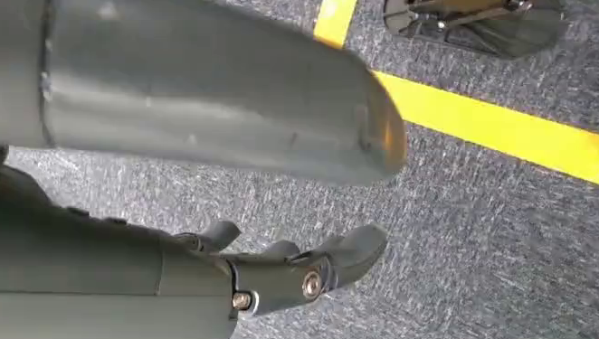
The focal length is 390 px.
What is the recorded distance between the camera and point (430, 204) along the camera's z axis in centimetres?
64.1

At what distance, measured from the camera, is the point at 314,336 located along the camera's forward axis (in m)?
0.770

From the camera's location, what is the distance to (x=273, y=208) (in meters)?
0.781

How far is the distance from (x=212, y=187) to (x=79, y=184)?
0.490m

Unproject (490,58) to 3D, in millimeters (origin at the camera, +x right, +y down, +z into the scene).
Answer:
(273, -159, 580)

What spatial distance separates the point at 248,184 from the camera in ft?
2.628

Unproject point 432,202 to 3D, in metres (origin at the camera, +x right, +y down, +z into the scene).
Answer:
(0.213, 0.053, 0.639)

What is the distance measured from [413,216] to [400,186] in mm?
53

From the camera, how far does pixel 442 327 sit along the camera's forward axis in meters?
0.652

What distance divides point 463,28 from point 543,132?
0.182 m

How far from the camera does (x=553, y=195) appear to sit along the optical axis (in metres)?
0.561

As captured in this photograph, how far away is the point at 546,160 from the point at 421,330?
1.100 ft

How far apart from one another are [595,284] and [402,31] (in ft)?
1.485

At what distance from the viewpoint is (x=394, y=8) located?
24.47 inches

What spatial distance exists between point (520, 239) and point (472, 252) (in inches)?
2.73

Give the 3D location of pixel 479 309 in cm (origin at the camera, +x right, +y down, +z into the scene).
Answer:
(28.2, 22.1, 62.2)

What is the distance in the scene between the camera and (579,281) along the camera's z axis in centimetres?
55.8

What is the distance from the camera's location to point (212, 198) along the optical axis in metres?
0.852

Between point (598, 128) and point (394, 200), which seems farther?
point (394, 200)
